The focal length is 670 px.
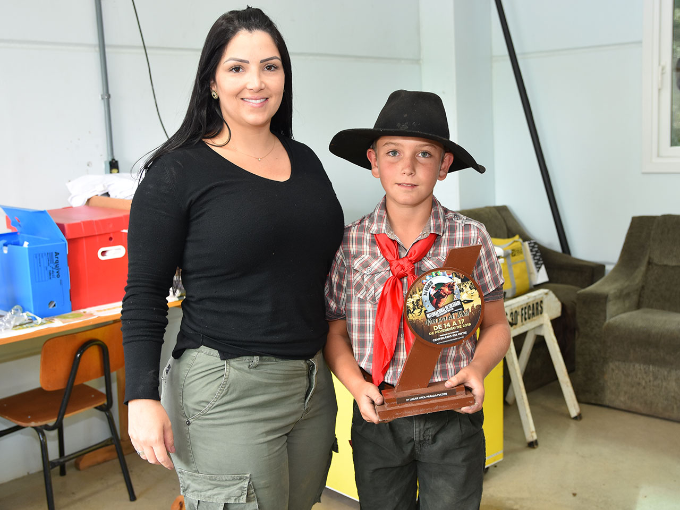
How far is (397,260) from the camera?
1334 millimetres

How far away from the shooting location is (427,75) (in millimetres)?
4374

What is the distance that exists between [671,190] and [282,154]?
323 cm

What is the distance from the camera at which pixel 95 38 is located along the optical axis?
2880mm

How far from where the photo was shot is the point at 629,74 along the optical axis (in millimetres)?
3932

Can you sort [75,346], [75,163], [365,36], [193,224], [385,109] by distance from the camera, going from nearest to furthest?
1. [193,224]
2. [385,109]
3. [75,346]
4. [75,163]
5. [365,36]

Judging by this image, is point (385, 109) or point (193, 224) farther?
point (385, 109)

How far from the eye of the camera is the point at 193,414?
47.6 inches

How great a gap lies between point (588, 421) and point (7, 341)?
2482 millimetres

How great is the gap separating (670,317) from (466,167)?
2.28 m

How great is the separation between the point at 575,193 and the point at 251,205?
11.5 feet

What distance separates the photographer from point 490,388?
2546 mm

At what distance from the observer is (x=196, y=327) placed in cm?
122

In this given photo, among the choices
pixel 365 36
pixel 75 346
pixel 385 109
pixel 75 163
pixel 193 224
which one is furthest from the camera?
pixel 365 36

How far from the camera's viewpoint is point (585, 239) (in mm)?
4226

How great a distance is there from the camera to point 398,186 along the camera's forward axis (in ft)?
4.47

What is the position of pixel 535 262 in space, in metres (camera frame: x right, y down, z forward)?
(1.15, 0.05, 3.91)

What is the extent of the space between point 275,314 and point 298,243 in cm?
14

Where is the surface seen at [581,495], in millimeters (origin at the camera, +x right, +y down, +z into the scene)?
(900, 898, 2485)

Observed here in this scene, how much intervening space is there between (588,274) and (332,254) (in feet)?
9.71

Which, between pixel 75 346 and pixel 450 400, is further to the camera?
pixel 75 346

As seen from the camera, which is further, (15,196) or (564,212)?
(564,212)

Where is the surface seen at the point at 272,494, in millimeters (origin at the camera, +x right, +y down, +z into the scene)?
(-121, 434, 1218)
